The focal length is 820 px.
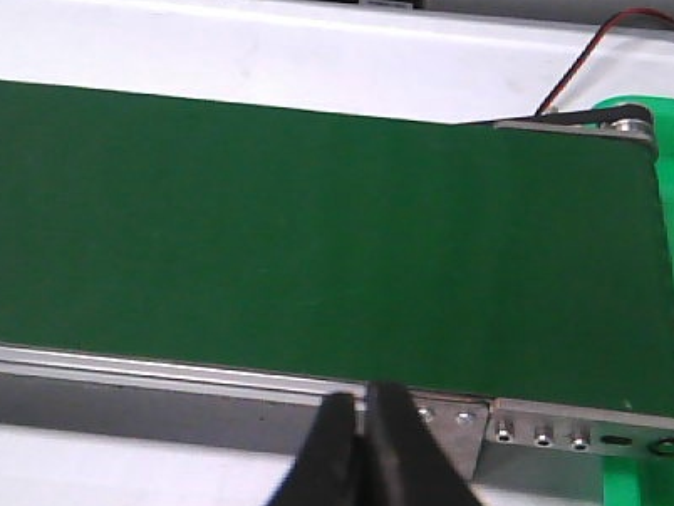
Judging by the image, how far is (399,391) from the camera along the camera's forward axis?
11.0 centimetres

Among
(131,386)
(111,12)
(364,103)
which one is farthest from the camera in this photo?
(111,12)

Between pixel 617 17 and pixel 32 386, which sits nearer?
pixel 32 386

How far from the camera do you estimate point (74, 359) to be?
32.1cm

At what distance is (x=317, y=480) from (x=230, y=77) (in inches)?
17.81

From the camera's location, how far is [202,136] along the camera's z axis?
390 millimetres

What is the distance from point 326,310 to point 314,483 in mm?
247

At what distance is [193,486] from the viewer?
359mm

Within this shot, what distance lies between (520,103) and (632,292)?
200 mm

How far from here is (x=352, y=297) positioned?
337 millimetres

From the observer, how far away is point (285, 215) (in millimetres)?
363

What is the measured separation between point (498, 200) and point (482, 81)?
17.1 cm

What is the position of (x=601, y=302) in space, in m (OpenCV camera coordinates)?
(0.108, 0.020, 0.336)

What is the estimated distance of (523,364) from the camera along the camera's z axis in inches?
12.54

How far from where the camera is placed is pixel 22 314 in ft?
1.080

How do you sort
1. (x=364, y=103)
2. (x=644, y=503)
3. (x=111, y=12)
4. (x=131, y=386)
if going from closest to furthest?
(x=131, y=386), (x=644, y=503), (x=364, y=103), (x=111, y=12)

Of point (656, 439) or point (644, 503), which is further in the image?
point (644, 503)

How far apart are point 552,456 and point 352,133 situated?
0.569 feet

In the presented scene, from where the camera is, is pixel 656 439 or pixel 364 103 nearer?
pixel 656 439

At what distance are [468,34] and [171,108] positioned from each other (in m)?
0.234

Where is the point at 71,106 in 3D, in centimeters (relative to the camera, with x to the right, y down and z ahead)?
(-12.8, -7.1, 40.0)

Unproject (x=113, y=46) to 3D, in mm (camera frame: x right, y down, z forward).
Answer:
(-143, -133, 531)

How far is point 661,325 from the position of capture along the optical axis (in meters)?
0.329
